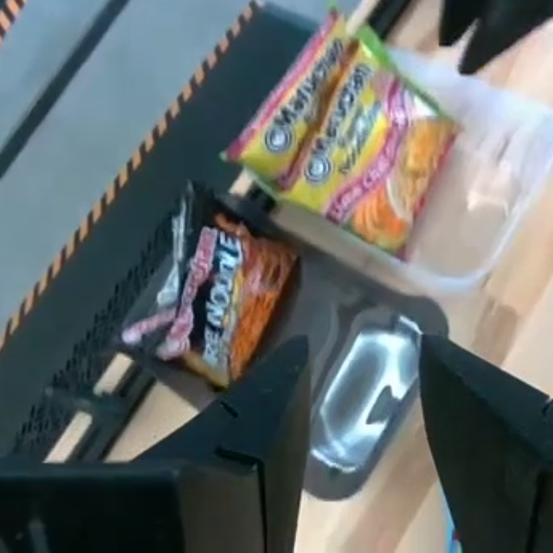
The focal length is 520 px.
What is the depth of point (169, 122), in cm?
151.6
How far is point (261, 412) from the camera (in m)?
0.071
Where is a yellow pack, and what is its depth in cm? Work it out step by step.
Location: (266, 148)
Edges: (254, 171), (346, 49)
Apparent size = √((346 − 254)² + (171 − 49)²) = 153 px
Physical size ≈ 11.2 cm
Depth = focal length × physical size / apparent size = 520 × 11.2 / 153 = 38.1 cm
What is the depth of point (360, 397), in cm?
39.5
